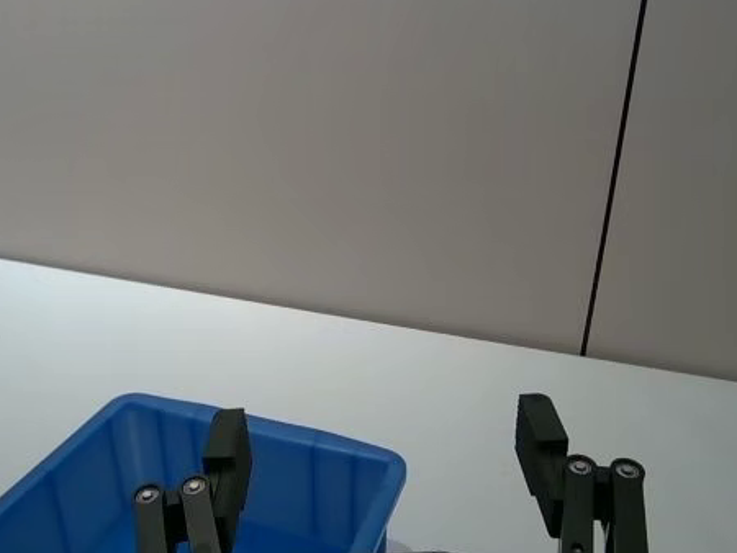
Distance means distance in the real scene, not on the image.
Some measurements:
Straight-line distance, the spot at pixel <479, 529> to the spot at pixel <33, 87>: 58 cm.
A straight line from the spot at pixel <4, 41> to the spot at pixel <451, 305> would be 51 cm long.
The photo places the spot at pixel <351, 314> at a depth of 63 cm.
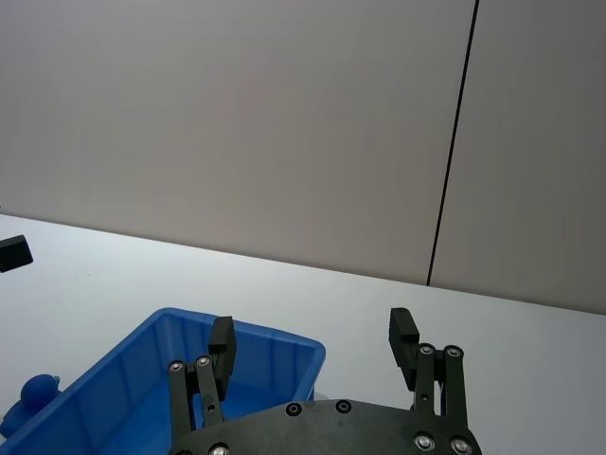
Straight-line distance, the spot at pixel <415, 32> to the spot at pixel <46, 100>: 63 cm.
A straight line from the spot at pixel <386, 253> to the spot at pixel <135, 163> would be 46 cm long.
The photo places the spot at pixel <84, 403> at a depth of 29 cm.
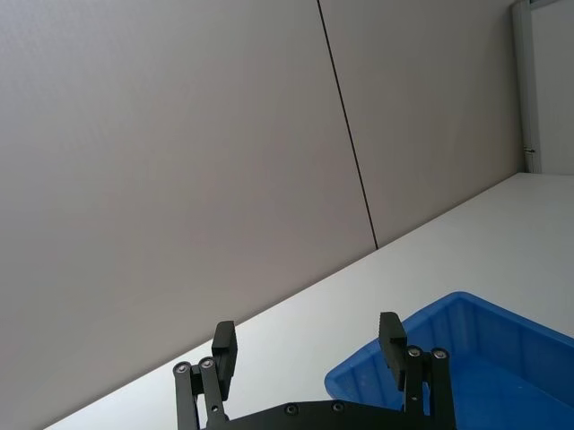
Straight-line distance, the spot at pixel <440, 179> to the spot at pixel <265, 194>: 37 cm.
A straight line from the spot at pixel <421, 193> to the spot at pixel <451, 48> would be 27 cm long.
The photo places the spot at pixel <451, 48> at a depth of 65 cm.
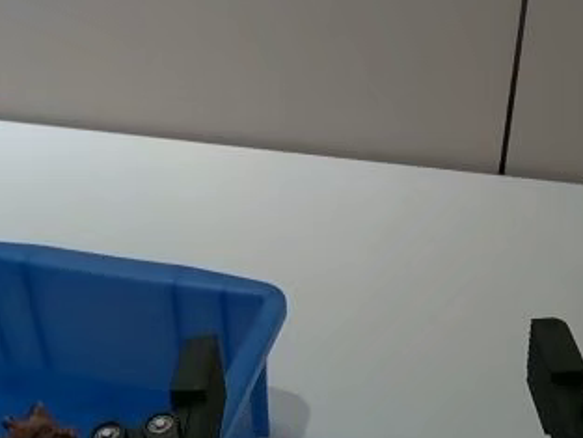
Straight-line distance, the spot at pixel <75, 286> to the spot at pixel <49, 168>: 25 cm.
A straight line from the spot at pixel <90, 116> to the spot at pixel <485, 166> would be 33 cm long.
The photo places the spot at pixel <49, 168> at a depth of 57 cm.
